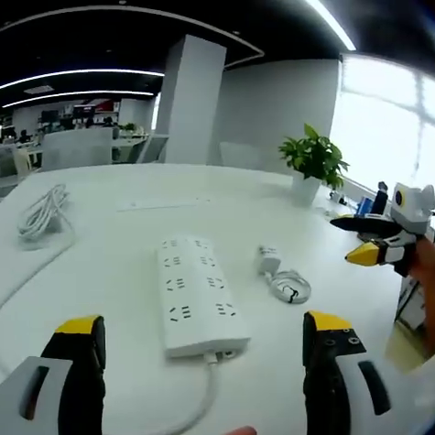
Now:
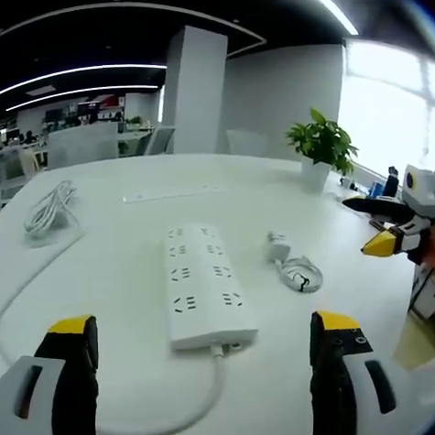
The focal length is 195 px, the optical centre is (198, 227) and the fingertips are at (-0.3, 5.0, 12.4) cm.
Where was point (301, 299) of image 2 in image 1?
[291, 310]
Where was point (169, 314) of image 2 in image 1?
[165, 323]
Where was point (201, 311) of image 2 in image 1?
[195, 320]
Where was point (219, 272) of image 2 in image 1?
[212, 283]
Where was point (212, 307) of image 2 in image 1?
[206, 316]
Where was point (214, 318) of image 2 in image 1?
[208, 327]
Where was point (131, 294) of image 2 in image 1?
[126, 302]
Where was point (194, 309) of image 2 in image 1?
[189, 319]
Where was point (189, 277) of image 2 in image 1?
[184, 287]
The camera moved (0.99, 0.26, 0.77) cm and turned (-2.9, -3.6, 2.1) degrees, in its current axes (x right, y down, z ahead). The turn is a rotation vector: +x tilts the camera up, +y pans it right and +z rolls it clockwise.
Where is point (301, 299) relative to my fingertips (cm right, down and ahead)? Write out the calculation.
In image 1: (291, 310)
Lens distortion: too large to triangulate
Estimated depth ≈ 23.4 cm
Right of the camera ≈ 14.6 cm
Down from the camera ≈ 10.3 cm
From the fingertips = (right, down, depth) - fingertips = (14.6, 10.3, 23.4) - (-0.3, 5.0, 12.4) = (14.9, 5.3, 11.0) cm
Would the fingertips close on that exact spot? no
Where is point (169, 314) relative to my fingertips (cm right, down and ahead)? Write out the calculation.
In image 1: (165, 323)
Lens distortion: too large to triangulate
Estimated depth ≈ 18.8 cm
Right of the camera ≈ -3.0 cm
Down from the camera ≈ 9.2 cm
From the fingertips = (right, down, depth) - fingertips = (-3.0, 9.2, 18.8) - (-0.3, 5.0, 12.4) = (-2.7, 4.2, 6.4) cm
Would the fingertips close on that exact spot? no
